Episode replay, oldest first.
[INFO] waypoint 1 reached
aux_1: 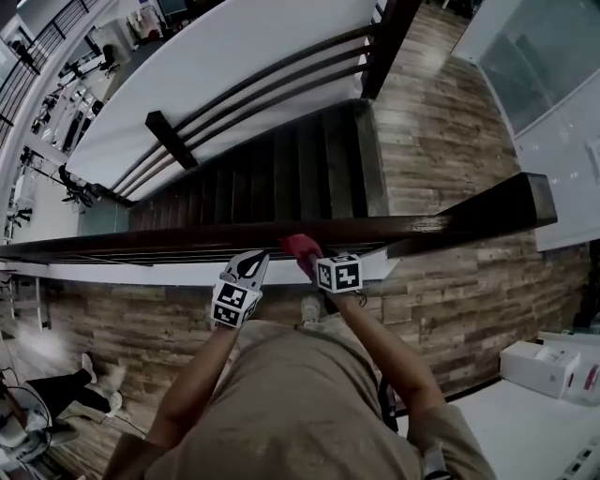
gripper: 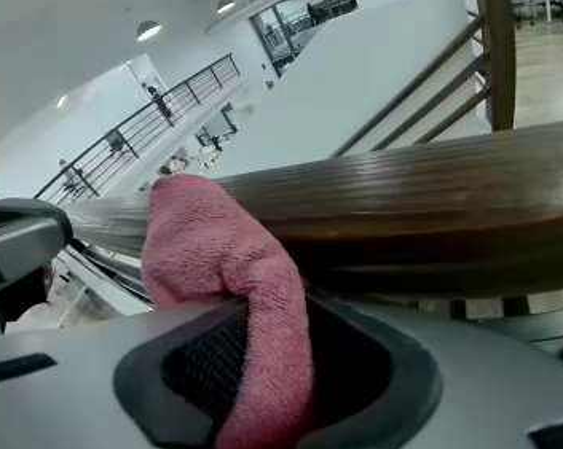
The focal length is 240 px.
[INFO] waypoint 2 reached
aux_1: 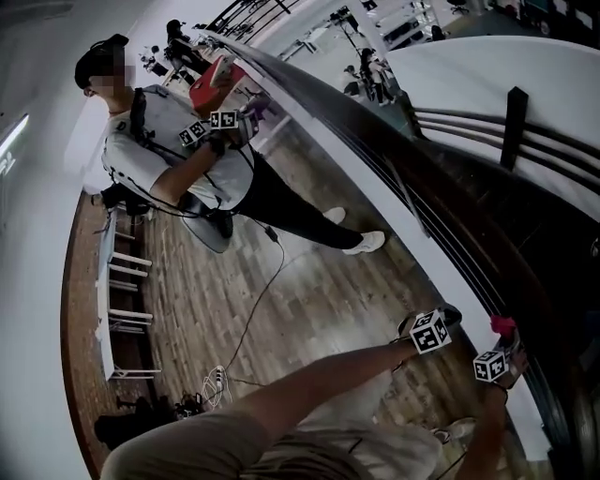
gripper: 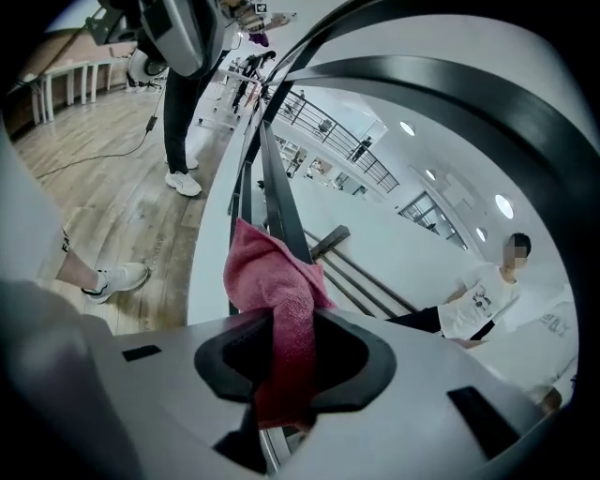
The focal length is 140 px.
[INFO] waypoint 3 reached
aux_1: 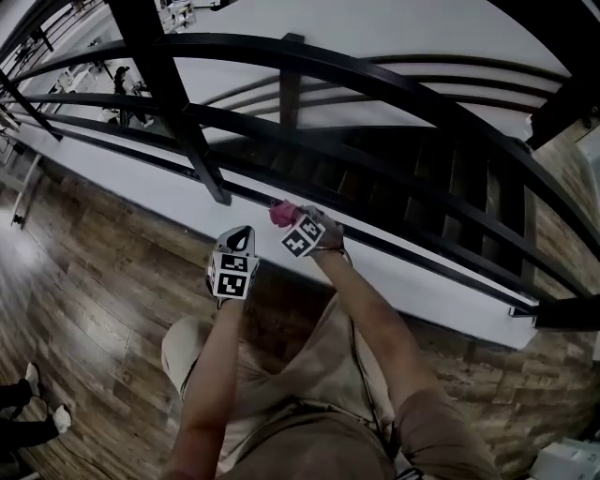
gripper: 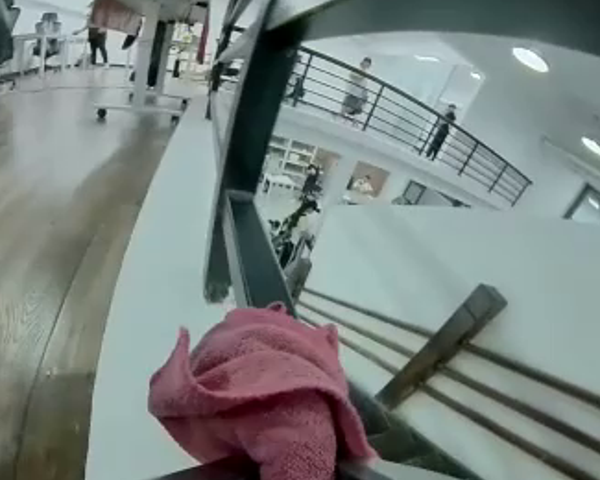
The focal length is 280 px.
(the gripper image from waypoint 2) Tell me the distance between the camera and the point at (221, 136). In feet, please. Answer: About 4.9 feet.
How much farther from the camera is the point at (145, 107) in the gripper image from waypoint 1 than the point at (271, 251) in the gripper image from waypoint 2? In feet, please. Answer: 16.2 feet.
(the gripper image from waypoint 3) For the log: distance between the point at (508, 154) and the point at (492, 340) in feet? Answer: About 21.5 feet.
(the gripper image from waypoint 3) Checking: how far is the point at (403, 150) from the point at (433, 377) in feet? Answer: About 14.3 feet.
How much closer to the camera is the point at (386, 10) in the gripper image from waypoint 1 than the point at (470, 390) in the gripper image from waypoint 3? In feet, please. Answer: 1.2 feet.
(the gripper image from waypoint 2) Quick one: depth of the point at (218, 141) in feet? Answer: About 4.6 feet.
